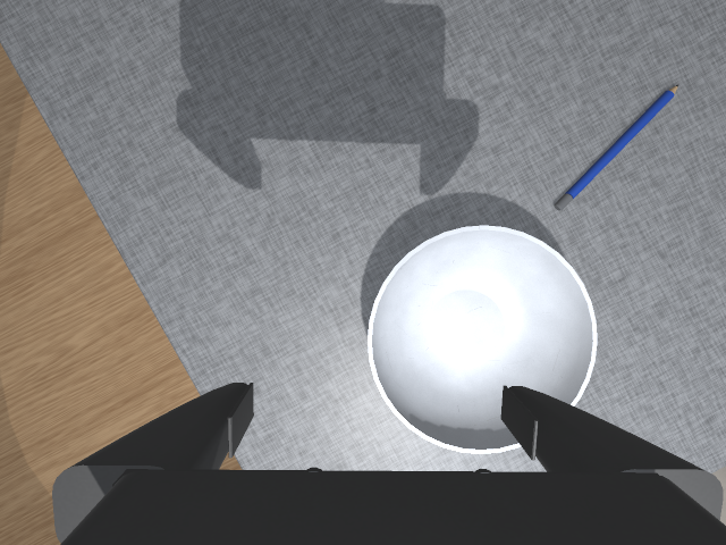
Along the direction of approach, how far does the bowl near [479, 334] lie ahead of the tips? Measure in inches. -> Approx. 6.5 inches
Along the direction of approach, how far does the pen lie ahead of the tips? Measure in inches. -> Approx. 6.8 inches
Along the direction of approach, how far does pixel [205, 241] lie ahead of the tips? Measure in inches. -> Approx. 7.1 inches
